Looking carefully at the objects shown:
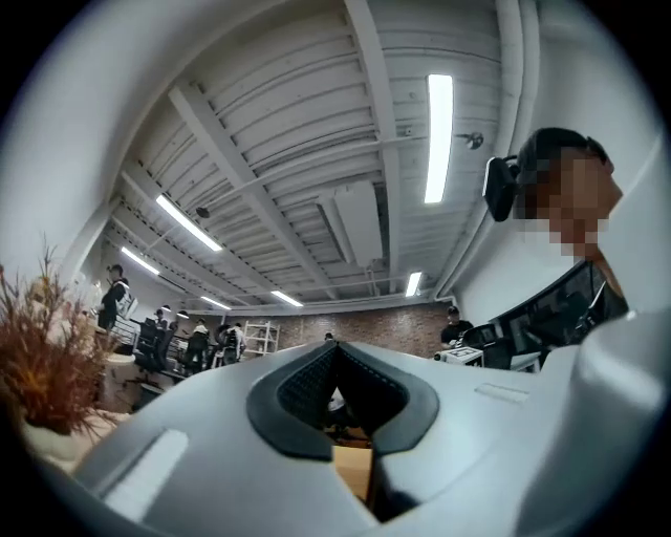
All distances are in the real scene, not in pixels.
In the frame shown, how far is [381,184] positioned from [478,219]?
169.2 centimetres

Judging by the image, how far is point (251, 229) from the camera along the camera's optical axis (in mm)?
2635

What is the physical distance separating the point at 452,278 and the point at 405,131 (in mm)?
3242

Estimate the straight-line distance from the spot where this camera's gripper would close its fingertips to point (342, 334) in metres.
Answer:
4.71

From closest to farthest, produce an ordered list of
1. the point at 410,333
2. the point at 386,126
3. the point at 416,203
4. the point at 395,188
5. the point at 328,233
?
1. the point at 386,126
2. the point at 395,188
3. the point at 416,203
4. the point at 328,233
5. the point at 410,333

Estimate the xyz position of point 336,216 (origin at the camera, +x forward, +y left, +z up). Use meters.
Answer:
(2.041, -0.016, 0.669)

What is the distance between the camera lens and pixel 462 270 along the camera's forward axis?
106.79 inches

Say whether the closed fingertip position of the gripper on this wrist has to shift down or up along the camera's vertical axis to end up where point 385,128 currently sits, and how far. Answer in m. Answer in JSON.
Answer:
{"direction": "up", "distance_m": 1.322}

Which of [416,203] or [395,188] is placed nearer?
[395,188]

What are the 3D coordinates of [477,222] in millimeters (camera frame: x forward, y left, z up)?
(1955, -2271, 700)

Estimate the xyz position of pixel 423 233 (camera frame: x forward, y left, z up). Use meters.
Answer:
(2.656, -1.627, 0.617)

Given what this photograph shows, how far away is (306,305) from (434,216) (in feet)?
13.91

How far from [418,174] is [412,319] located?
3784mm

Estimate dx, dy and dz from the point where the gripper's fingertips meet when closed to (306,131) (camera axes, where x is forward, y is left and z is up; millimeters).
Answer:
(1275, 312, 1518)

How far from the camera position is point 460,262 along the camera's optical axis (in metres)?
2.68

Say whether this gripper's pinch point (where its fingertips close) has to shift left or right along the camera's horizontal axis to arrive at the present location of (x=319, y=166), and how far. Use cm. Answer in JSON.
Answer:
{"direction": "left", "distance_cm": 19.8}

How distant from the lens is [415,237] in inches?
108.50

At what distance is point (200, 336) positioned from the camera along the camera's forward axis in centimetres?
263.4

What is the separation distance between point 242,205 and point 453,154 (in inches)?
119.62

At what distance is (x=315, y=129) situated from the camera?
53.91 inches

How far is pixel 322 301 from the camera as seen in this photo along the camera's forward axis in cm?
508.3

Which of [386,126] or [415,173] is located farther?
[415,173]

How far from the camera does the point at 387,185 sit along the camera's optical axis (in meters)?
1.65

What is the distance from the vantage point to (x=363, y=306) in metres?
4.61

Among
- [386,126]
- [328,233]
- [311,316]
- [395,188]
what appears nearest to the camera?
[386,126]

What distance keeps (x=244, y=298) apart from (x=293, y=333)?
2.07 metres
